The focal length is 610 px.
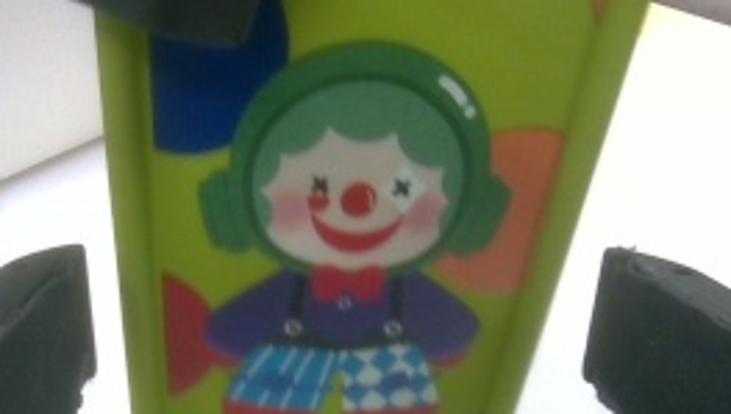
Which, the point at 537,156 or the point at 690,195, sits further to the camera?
the point at 690,195

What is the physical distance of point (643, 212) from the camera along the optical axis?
0.274 meters

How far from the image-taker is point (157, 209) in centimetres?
9.0

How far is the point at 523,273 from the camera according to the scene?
10.8cm

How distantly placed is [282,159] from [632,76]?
315 millimetres

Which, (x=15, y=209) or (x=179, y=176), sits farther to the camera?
(x=15, y=209)

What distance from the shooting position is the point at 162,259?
0.094 meters

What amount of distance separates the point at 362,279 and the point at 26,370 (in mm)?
53

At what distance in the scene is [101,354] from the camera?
0.206 metres

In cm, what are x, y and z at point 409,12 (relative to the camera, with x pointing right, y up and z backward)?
(0.6, 2.6, -8.5)

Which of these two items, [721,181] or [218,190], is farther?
[721,181]

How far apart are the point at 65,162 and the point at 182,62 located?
0.236 meters

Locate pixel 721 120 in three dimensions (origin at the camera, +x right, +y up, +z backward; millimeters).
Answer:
(174, 42, -327)

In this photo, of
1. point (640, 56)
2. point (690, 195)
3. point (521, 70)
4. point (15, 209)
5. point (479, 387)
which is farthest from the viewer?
point (640, 56)

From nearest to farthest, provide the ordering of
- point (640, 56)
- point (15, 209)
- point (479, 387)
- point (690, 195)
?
point (479, 387), point (15, 209), point (690, 195), point (640, 56)

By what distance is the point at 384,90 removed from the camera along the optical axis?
88mm

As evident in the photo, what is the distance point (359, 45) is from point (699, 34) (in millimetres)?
420

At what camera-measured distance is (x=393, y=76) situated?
0.088m

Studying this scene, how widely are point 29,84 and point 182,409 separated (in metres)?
0.200

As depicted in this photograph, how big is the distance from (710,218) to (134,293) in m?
0.258

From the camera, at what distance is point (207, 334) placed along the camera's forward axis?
10.2 cm

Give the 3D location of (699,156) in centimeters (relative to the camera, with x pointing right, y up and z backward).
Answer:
(15.3, 2.3, -30.5)

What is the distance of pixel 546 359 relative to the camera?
0.217 meters
